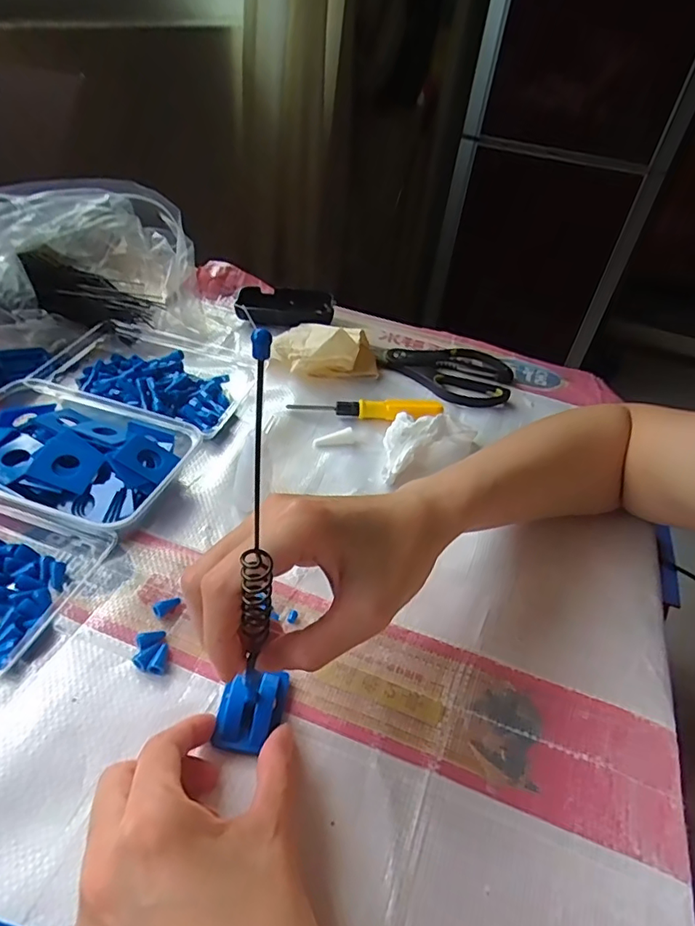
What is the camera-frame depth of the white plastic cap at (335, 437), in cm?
45.5
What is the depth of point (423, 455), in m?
0.43
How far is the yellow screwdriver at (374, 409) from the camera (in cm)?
48.5
